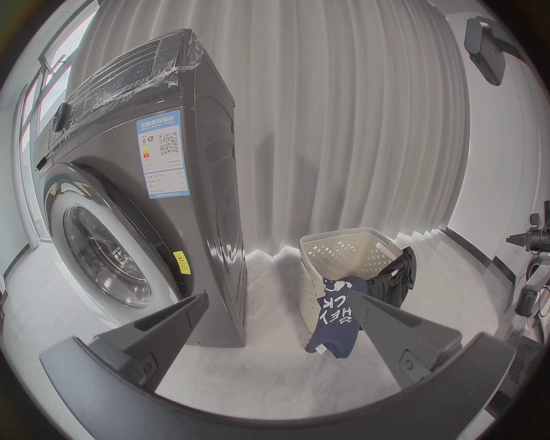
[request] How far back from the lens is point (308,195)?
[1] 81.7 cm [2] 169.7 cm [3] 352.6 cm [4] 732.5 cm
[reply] 1
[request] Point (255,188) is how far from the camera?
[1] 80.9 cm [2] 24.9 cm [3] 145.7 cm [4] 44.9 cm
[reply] 1
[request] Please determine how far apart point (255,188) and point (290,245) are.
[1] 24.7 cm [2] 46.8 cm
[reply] 2
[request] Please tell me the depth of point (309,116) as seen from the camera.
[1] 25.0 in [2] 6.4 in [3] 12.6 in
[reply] 1
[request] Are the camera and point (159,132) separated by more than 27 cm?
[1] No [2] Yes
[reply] 1
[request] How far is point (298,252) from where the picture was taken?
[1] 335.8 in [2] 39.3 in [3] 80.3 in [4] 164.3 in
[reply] 2
